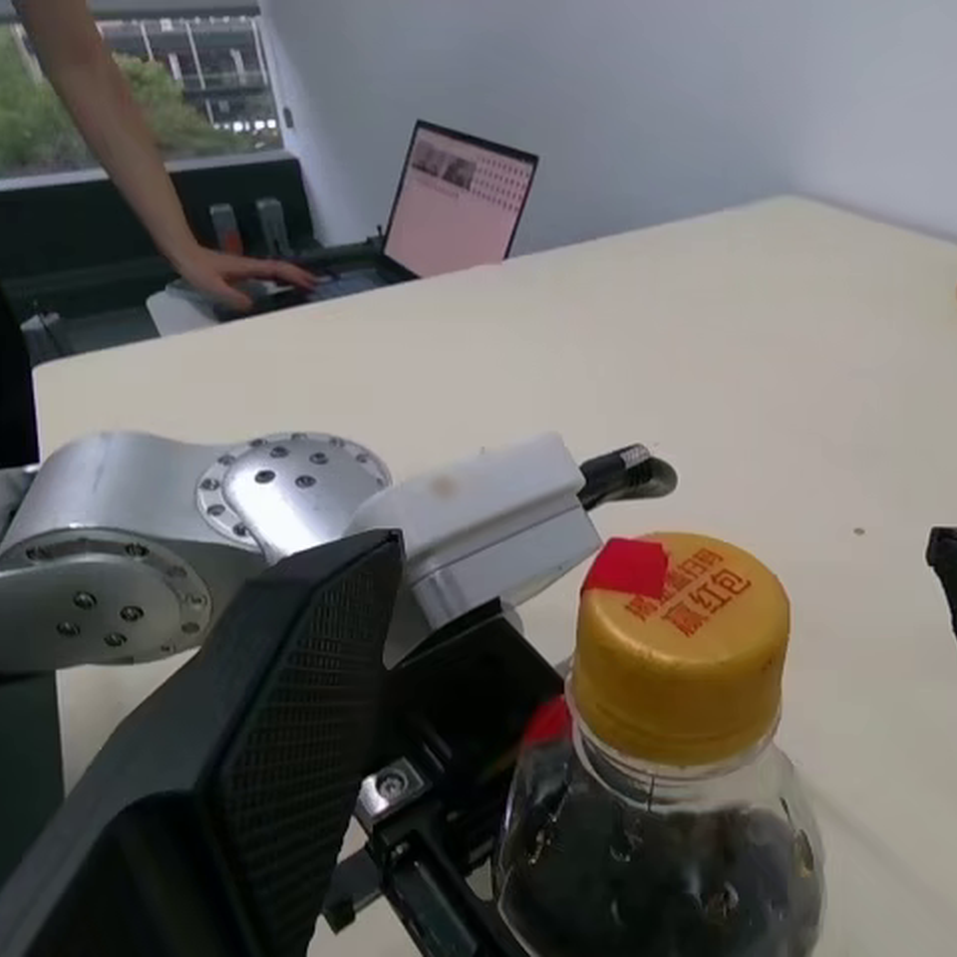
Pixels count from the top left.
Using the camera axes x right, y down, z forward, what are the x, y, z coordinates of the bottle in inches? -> (0.4, 2.0, 4.2)
